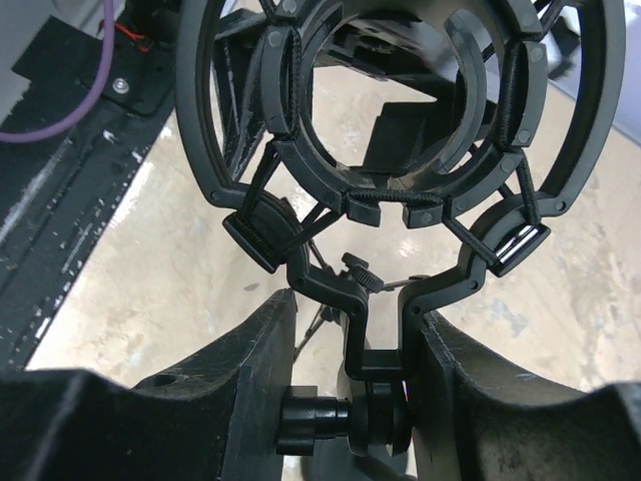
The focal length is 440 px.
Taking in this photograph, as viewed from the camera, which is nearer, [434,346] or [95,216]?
[434,346]

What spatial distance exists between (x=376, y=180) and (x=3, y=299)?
14.79 inches

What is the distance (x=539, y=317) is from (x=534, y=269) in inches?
2.41

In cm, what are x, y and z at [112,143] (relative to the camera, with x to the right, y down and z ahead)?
(-19.2, -9.0, 41.9)

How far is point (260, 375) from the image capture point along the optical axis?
0.277 feet

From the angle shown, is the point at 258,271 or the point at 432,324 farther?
the point at 258,271

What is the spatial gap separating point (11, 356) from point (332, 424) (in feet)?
1.18

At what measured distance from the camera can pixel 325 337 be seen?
1.455 feet

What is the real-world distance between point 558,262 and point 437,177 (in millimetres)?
525

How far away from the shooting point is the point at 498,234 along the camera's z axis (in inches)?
4.26

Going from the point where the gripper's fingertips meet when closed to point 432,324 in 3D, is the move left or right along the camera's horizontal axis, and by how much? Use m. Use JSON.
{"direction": "right", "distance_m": 0.019}

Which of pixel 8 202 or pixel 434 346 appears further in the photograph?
pixel 8 202

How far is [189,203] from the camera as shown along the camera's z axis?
0.43m

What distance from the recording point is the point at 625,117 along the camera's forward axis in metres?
0.67

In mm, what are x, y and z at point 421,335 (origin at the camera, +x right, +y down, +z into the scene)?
(24, 23, 103)

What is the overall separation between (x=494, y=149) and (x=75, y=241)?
0.39 meters

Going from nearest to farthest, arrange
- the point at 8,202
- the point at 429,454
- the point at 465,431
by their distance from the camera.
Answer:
the point at 465,431 < the point at 429,454 < the point at 8,202

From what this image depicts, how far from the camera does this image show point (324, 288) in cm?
11.9

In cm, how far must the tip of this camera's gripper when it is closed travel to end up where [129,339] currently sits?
30.8

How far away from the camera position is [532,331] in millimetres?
519

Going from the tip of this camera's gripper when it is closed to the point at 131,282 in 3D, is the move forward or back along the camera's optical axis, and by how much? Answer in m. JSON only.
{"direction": "forward", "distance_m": 0.255}

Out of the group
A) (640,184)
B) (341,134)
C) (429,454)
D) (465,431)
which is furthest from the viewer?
(640,184)

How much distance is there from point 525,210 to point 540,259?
1.635ft

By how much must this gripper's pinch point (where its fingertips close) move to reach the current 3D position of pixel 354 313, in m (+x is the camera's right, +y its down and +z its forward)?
(0.000, -0.008, -0.028)

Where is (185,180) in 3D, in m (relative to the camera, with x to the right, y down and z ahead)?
(-0.130, -0.058, 0.435)

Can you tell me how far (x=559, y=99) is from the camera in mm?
615

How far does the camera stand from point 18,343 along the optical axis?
1.205 feet
